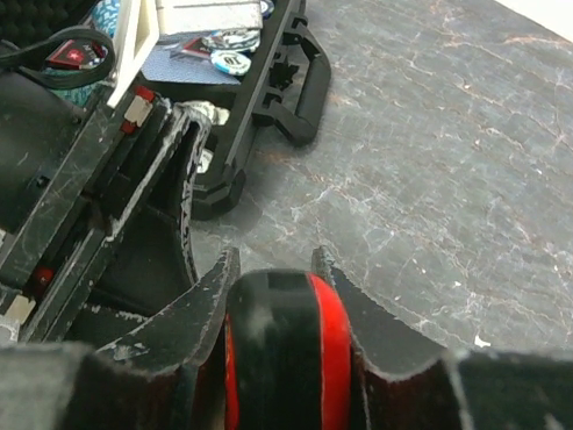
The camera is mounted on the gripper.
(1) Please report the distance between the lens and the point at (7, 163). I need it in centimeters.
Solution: Estimated at 17.2 centimeters.
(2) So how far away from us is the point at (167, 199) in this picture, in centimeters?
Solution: Close to 18.2 centimeters.
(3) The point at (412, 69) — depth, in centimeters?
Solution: Approximately 53.4 centimeters.
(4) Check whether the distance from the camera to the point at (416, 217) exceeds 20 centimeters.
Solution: Yes.
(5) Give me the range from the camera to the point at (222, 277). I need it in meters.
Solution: The depth is 0.116 meters.
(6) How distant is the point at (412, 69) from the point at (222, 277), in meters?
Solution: Straight line: 0.475 meters.
